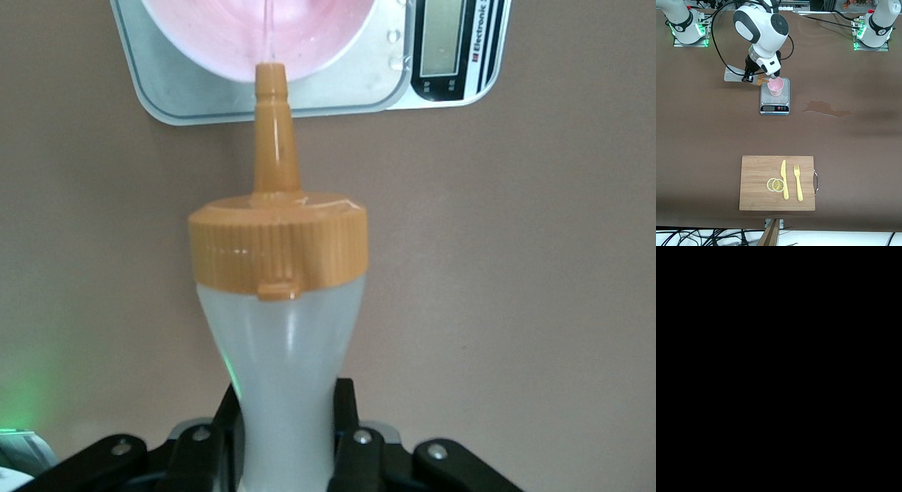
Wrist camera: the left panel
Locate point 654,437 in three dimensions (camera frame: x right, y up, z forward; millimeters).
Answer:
(374, -220, 498)

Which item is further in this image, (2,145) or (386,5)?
(2,145)

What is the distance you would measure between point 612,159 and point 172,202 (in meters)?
0.310

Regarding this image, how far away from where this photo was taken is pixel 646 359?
1.380 feet

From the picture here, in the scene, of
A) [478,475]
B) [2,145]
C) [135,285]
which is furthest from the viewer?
[135,285]

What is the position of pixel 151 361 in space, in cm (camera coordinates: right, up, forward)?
(-16.2, -10.5, 39.3)

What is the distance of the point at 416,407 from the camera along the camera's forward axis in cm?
44.6

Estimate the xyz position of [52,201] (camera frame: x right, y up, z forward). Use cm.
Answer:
(-19.3, 3.1, 29.9)

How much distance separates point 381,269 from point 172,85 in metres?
0.201

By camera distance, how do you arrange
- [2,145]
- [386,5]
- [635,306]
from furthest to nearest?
[635,306], [2,145], [386,5]

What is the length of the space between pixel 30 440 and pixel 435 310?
1.450 feet

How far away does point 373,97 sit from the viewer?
9.32 inches

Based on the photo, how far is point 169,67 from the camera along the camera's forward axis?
222 millimetres

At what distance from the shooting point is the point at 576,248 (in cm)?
34.4

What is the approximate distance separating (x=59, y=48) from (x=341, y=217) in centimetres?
23.7

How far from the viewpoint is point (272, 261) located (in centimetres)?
10.1

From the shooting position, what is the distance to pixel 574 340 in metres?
0.402

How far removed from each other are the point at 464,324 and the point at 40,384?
399 millimetres

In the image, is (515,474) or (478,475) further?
(515,474)

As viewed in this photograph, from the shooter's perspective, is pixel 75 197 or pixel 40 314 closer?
pixel 75 197

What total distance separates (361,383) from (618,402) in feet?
0.915

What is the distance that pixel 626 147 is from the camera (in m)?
0.297

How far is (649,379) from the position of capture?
1.442ft
